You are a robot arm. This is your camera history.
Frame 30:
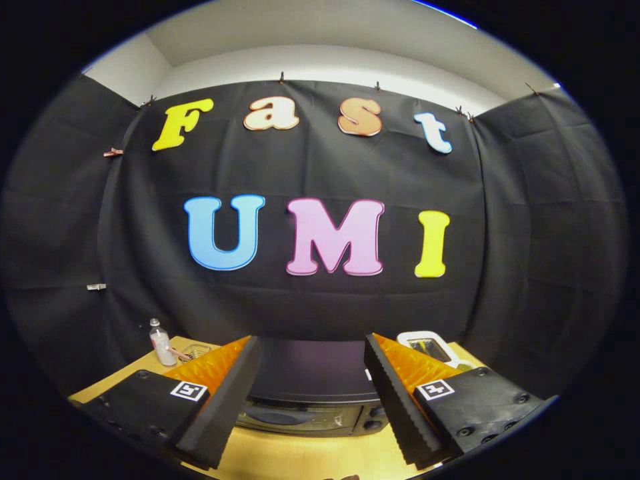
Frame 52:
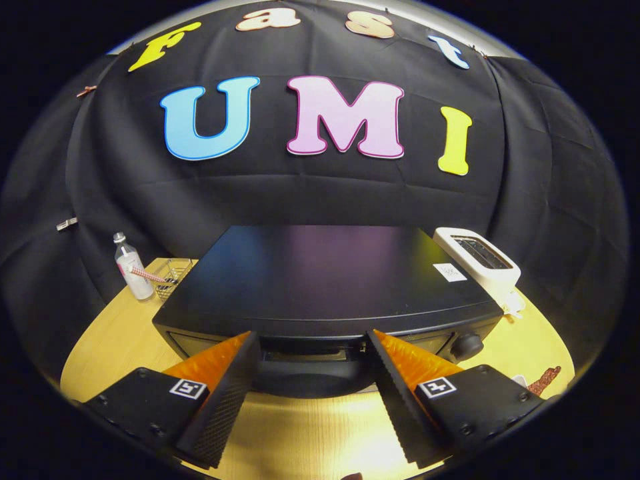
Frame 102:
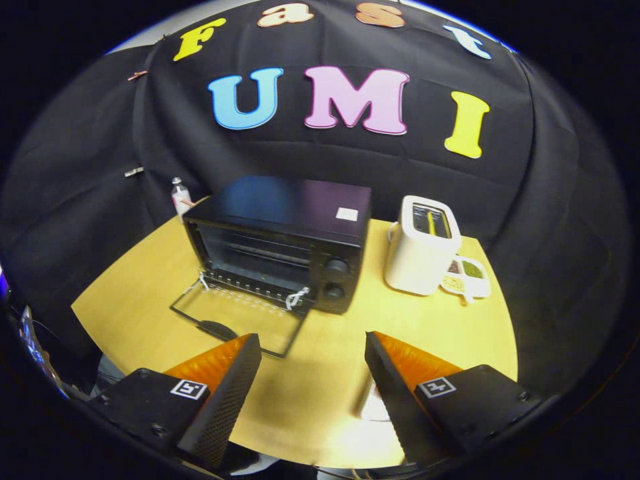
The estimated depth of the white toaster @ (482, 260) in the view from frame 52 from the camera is 320mm.
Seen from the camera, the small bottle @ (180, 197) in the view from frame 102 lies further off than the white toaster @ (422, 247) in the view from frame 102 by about 238mm.
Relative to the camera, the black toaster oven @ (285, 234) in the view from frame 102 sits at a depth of 308mm.
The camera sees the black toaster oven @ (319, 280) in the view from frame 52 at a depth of 189mm.
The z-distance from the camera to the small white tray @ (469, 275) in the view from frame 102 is 453mm.
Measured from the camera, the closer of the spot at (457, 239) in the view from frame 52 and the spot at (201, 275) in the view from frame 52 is the spot at (201, 275) in the view from frame 52.
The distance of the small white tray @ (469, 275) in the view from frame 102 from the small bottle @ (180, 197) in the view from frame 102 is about 895mm.
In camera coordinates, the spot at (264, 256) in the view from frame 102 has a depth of 493mm.
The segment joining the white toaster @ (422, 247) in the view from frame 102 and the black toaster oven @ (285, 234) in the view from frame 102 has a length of 247mm.
